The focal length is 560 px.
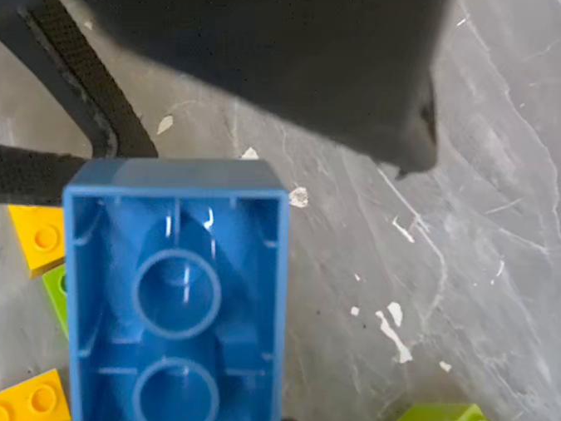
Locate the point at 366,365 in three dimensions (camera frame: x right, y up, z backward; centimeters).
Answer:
(3.4, -6.2, -27.1)

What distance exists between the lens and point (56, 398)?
0.189 metres

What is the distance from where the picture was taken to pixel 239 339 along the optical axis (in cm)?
9.6

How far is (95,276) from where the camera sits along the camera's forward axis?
0.292 ft

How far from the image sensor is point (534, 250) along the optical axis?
33.6 cm

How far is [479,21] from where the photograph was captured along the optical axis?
0.376 metres

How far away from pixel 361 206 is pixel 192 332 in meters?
0.213

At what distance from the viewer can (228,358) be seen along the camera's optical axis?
0.096 m

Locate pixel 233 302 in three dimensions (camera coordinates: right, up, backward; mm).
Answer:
(-9, -14, -96)

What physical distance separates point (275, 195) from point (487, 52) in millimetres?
322

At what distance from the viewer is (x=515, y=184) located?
13.56 inches

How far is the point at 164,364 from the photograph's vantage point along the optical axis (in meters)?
0.088

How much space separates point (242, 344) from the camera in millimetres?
96

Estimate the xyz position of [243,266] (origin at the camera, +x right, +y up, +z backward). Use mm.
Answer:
(-7, -8, -96)

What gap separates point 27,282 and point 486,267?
22.5 cm
